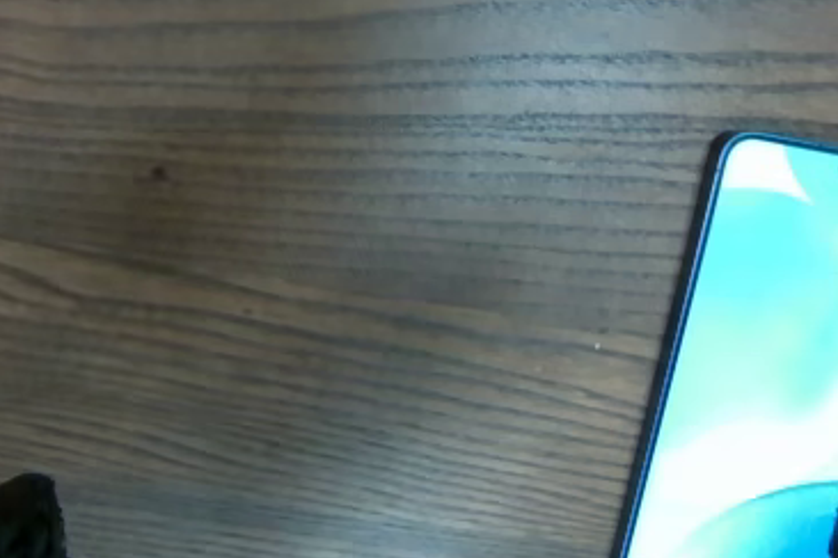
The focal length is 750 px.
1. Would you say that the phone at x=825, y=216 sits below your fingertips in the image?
No.
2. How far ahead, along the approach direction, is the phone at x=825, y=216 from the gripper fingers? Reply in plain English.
Along the tool axis, the phone sits beyond the tool tip by 13.0 centimetres.
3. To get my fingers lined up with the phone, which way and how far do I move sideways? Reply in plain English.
The lateral offset of the phone from the gripper fingertips is 11.8 centimetres to the right.
